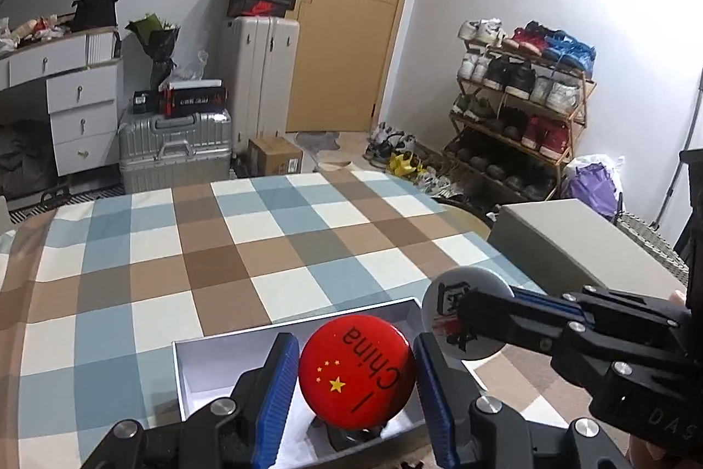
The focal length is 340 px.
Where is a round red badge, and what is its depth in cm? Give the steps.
Position in the image: (357, 373)
Endpoints: (308, 406), (410, 344)
Apparent size = sqrt((410 - 308)^2 + (406 - 344)^2) = 119 px
Physical size: about 4.2 cm
Depth = focal length * physical size / apparent size = 340 * 4.2 / 119 = 12.0 cm
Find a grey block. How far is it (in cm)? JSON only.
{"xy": [574, 236], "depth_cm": 48.4}
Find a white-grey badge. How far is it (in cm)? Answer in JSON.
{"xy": [452, 300], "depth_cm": 14.6}
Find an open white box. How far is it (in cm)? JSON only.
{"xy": [190, 362], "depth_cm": 19.9}
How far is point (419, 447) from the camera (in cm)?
22.1
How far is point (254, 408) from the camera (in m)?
0.076
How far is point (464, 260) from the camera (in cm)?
44.6
